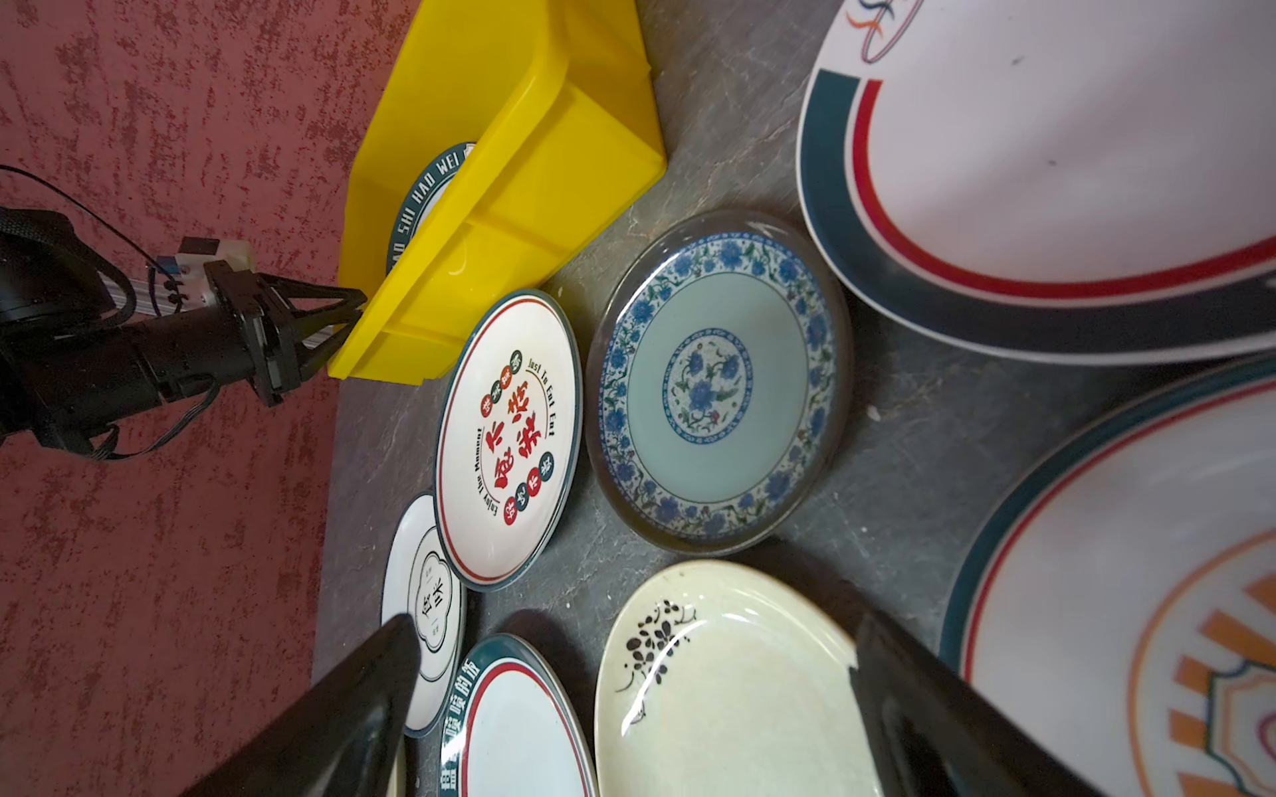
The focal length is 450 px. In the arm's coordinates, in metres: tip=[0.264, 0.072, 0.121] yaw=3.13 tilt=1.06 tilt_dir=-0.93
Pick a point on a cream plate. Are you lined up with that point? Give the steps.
Cream plate: pixel (725, 689)
Spot straight below the gripper: (820, 599)
Error right in the image ~ -0.052 m
Error up in the image ~ -0.038 m
Image right, in the arm's axes = (cos(yaw), sin(yaw)) = (cos(3.13), sin(3.13)) = (-1.000, 0.012)
Image up, in the arm's axes = (-sin(yaw), cos(yaw)) = (-0.012, -1.000)
Move = error right * image right + error up * image up = -0.052 * (-1.000, 0.012) + (-0.038) * (-0.012, -1.000) = (0.052, 0.037) m
Target = tip + move = (0.264, 0.072) + (0.052, 0.037) = (0.316, 0.109) m
Distance to move = sqrt(0.052**2 + 0.037**2) = 0.064 m
Lined up (within 0.02 m)? 0.064 >= 0.02, so no
